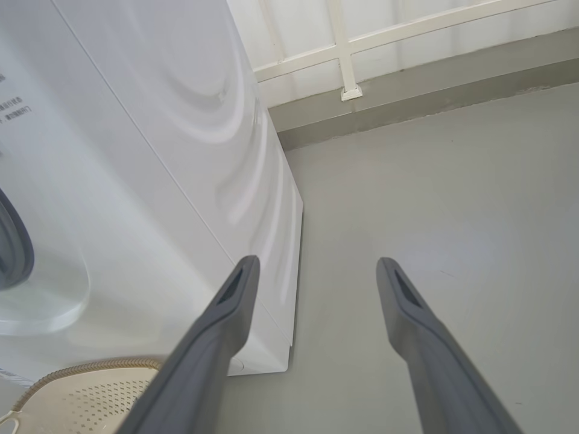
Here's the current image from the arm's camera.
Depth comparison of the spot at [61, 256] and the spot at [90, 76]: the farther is the spot at [61, 256].
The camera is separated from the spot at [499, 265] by 40.7cm.
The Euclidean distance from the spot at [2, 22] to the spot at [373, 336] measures 44.7cm.
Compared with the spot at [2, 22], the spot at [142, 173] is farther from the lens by 7.1cm.
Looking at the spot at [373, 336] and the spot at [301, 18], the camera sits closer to the spot at [373, 336].
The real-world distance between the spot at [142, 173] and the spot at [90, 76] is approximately 6.4cm.
